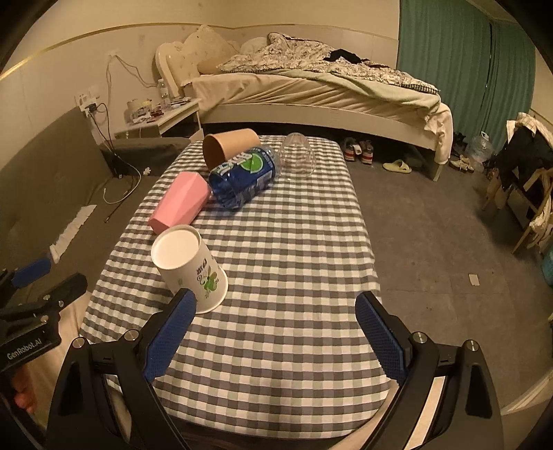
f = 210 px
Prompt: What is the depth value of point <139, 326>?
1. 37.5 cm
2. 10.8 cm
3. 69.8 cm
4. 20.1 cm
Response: 4.

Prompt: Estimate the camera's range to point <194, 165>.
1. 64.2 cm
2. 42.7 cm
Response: 2.

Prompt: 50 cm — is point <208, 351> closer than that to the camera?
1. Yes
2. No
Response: 1.

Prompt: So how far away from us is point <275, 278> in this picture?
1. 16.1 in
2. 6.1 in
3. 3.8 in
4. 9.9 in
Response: 4.

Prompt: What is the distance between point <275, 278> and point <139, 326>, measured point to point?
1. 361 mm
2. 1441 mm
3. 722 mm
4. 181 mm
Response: 4.

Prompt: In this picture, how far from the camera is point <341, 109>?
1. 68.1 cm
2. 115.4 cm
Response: 2.

